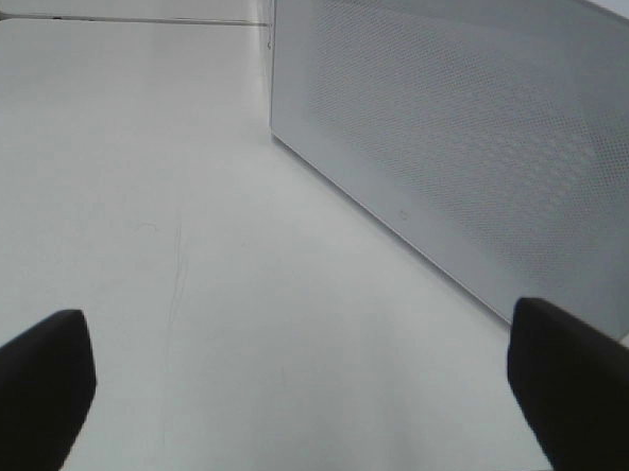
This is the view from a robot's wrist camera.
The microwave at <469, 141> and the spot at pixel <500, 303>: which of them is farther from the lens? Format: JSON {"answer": "spot at pixel <500, 303>"}
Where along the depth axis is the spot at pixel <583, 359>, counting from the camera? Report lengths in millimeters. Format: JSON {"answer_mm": 96}
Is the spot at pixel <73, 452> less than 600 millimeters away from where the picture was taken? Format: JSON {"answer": true}
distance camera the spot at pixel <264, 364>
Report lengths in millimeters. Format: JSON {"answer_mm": 391}
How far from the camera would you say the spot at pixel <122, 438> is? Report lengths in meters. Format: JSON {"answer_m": 0.353}
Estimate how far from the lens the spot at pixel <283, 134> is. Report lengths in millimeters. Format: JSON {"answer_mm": 527}
